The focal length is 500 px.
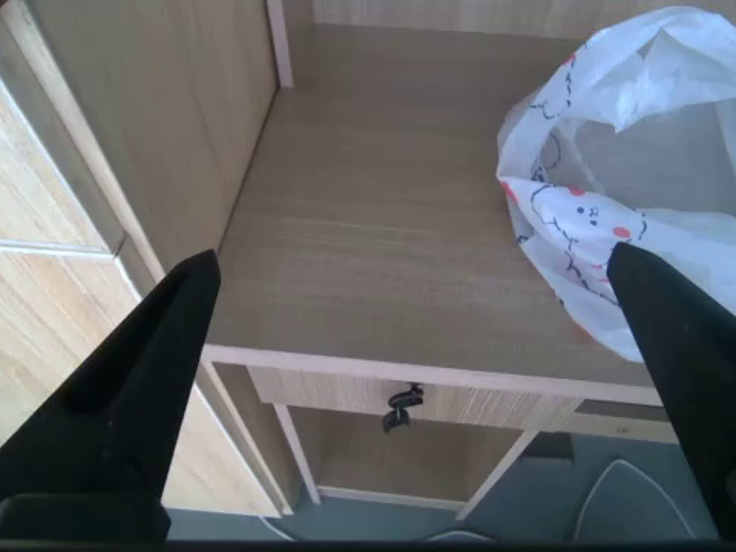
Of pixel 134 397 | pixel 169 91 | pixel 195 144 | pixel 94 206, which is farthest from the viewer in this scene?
pixel 195 144

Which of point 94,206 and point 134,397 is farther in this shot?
point 94,206

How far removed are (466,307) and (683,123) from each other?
30.7 cm

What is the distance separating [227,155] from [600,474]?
0.974m

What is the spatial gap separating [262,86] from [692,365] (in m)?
0.507

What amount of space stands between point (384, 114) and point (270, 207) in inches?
7.00

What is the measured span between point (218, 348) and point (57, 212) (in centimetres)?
16.1

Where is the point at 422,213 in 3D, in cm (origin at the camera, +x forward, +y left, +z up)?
(47.0, -5.1, 5.7)

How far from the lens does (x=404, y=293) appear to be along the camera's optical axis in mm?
418

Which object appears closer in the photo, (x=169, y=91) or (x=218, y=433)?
(x=169, y=91)

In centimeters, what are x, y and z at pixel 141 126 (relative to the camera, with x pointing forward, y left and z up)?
(29.5, 13.2, 8.7)

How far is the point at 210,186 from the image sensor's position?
41.3 cm

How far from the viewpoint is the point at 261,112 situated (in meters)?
0.527

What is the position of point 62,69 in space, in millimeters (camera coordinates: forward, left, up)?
(220, 134, 90)

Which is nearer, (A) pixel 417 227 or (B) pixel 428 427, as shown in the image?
(A) pixel 417 227

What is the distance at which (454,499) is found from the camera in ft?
2.843

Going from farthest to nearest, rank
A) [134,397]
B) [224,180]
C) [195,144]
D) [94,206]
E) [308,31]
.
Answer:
[308,31] > [224,180] > [195,144] > [94,206] > [134,397]

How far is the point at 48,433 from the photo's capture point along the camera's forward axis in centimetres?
7.5

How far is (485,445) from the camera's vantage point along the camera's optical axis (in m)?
0.759

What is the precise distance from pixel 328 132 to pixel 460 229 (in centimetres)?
18.2

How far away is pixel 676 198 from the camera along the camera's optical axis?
1.570 ft

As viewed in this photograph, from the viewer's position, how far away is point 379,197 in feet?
1.578

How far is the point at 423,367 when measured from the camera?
0.380 m
